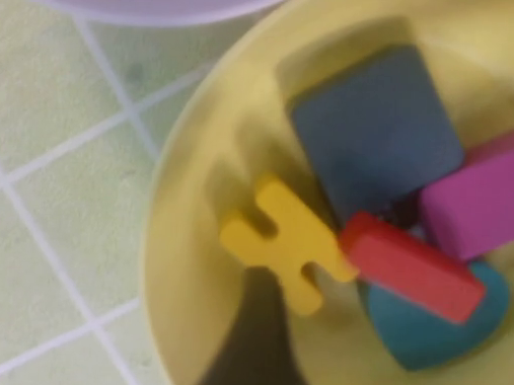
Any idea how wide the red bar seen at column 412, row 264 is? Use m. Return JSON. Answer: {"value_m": 0.014}
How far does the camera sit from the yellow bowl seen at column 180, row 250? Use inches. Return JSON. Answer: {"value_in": 5.8}
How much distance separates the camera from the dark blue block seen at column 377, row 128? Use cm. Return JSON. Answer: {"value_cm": 14.7}
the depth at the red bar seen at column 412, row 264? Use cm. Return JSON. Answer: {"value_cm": 14.3}
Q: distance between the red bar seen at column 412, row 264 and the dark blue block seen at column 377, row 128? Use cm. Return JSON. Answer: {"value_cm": 3.3}
